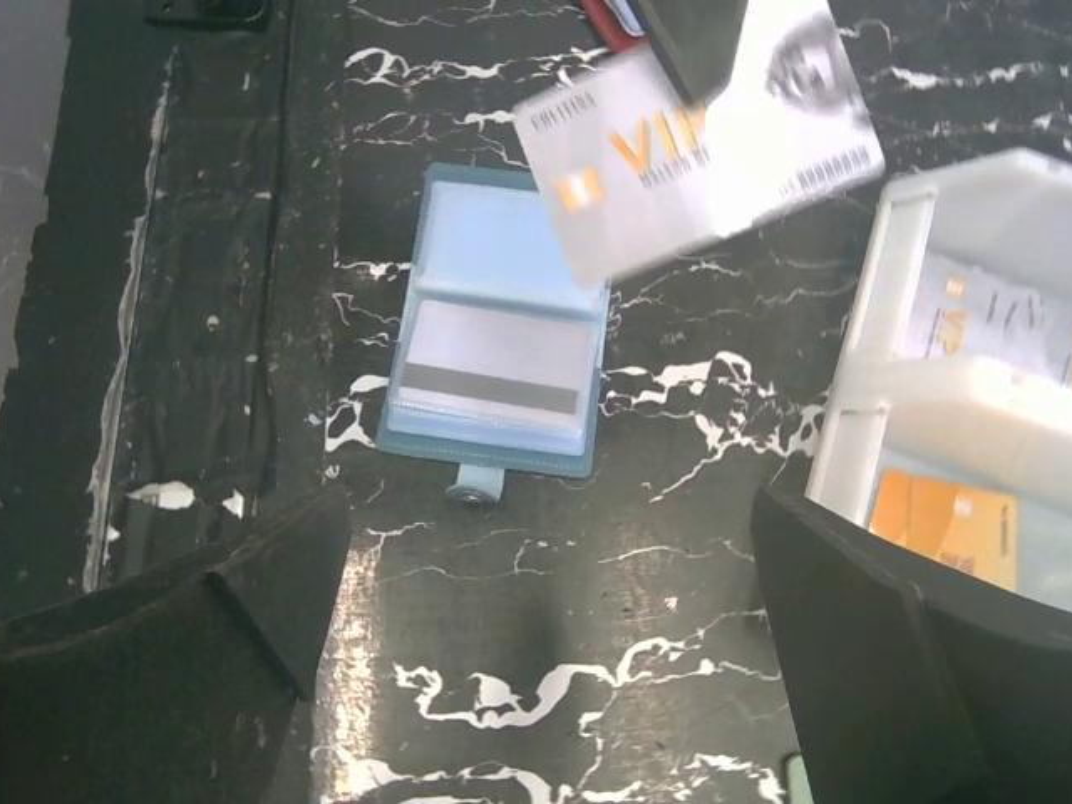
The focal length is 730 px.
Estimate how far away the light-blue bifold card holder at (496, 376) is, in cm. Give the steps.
Actual size ~ 10.1 cm
Opposite edges: (403, 320), (601, 356)
Apparent size = sqrt((601 - 403)**2 + (356 - 320)**2) = 201 px
Depth = focal length * actual size / apparent size = 730 * 10.1 / 201 = 36.7 cm
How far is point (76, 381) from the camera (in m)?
0.353
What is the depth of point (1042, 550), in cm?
35.4
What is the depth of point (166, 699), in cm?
8.0
